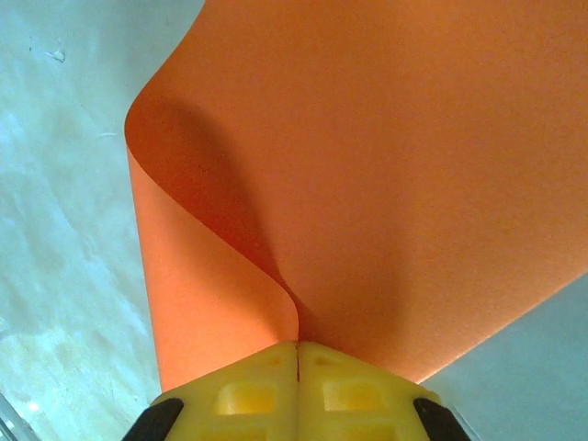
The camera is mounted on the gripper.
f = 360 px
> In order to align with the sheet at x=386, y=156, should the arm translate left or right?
Right
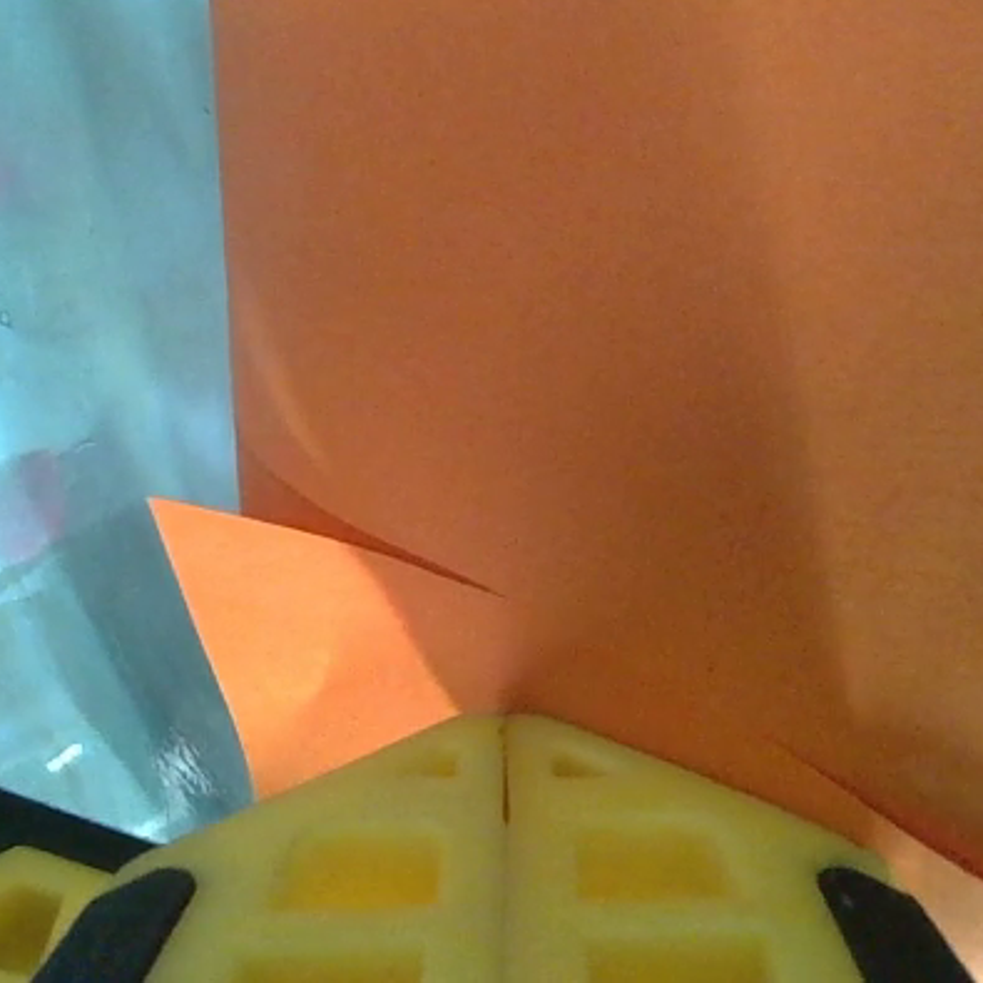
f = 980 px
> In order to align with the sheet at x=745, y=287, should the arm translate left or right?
Right
